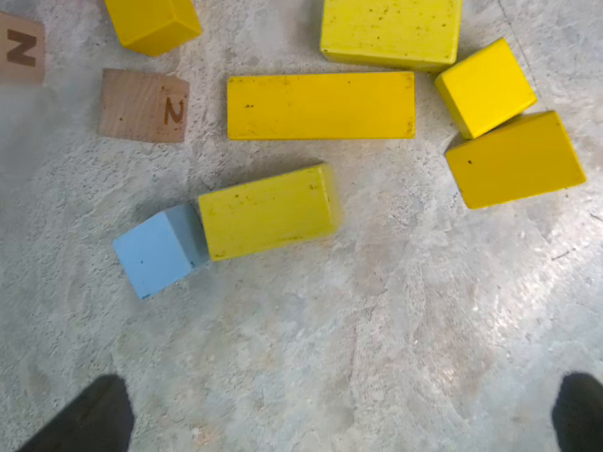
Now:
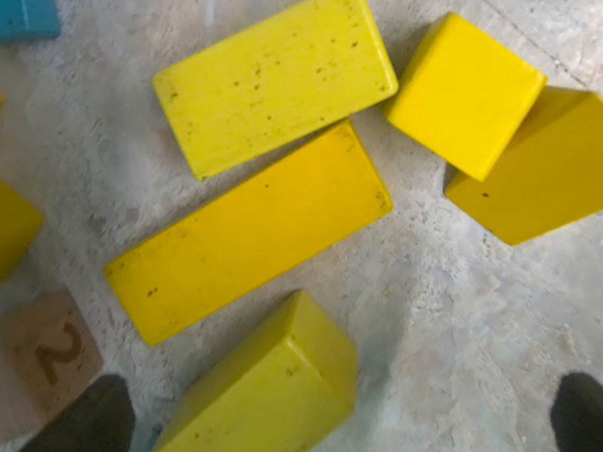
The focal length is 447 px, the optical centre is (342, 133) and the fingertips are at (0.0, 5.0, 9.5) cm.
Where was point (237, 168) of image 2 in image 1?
[342, 58]
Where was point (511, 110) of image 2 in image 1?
[510, 107]
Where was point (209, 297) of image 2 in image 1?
[279, 128]
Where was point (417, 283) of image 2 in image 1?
[400, 200]
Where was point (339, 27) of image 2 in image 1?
[440, 12]
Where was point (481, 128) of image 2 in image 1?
[488, 107]
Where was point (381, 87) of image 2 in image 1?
[446, 55]
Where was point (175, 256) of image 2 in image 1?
[274, 93]
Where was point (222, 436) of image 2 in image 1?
[251, 204]
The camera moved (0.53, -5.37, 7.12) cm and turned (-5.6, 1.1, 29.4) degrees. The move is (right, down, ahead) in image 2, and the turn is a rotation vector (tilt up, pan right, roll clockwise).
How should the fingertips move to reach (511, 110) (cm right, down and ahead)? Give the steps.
Match in image 1: (510, 107)
Lens distortion: small
With the camera's turn undone = (510, 107) rotated by (5.6, -1.1, -29.4) degrees = (458, -13)
Parallax in y = -13 - 110 = -123 px
Pixels from centre = -13 - 133 = -146 px
Depth = (focal length * move down - pixels from centre * move ahead) / parallax = (447 * (-5.37) - (-146) * 7.12) / (-123) = (-2400.39 - (-1039.52)) / (-123) = -1360.87 / (-123) = 11.1 cm
Right of the camera = (x - centre x) * depth / focal length = (511 - 342) * 11.1 / 447 = 4.2 cm
Down from the camera = (y - centre y) * depth / focal length = (110 - 133) * 11.1 / 447 = -0.6 cm
From the fingertips = (right, down, depth) - fingertips = (4.2, -0.6, 11.1) - (0.0, 5.0, 9.5) = (4.2, -5.6, 1.6) cm
Between the fingers? no
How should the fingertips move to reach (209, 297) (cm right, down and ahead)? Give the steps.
Match in image 1: (279, 128)
Lens distortion: small
With the camera's turn undone = (279, 128) rotated by (5.6, -1.1, -29.4) degrees = (265, 120)
Parallax in y = 120 - 297 = -177 px
Pixels from centre = 120 - 133 = -13 px
Depth = (focal length * move down - pixels from centre * move ahead) / parallax = (447 * (-5.37) - (-13) * 7.12) / (-177) = (-2400.39 - (-92.56)) / (-177) = -2307.83 / (-177) = 13.0 cm
Right of the camera: about -3.9 cm
Down from the camera: about 4.5 cm
From the fingertips = (right, down, depth) - fingertips = (-3.9, 4.5, 13.0) - (0.0, 5.0, 9.5) = (-3.9, -0.5, 3.5) cm
Between the fingers? no
